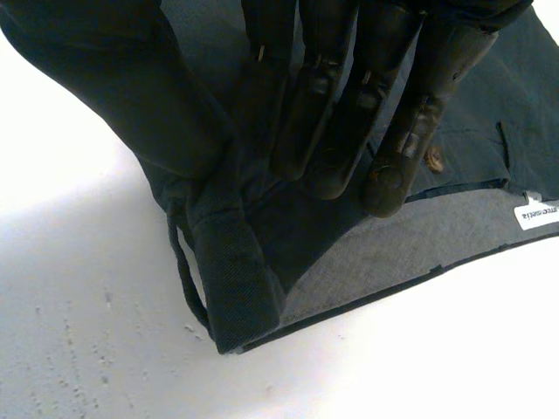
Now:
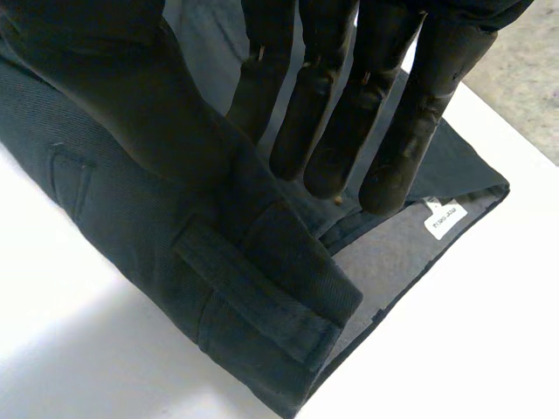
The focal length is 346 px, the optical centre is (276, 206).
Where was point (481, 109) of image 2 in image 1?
out of view
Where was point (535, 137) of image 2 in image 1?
out of view
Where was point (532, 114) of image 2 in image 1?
out of view
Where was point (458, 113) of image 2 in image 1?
out of view
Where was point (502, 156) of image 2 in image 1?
out of view
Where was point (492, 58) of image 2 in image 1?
out of view
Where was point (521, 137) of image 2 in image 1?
out of view
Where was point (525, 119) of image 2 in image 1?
out of view
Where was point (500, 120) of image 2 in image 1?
out of view
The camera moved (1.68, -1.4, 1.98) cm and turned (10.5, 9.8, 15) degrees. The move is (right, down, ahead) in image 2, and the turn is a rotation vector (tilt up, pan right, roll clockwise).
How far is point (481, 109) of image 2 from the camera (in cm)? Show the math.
Match in image 1: out of view, so can't triangulate
Depth by eye ≈ 59.9 cm
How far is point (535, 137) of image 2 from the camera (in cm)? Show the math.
Match in image 1: out of view, so can't triangulate
Depth by eye ≈ 59.6 cm
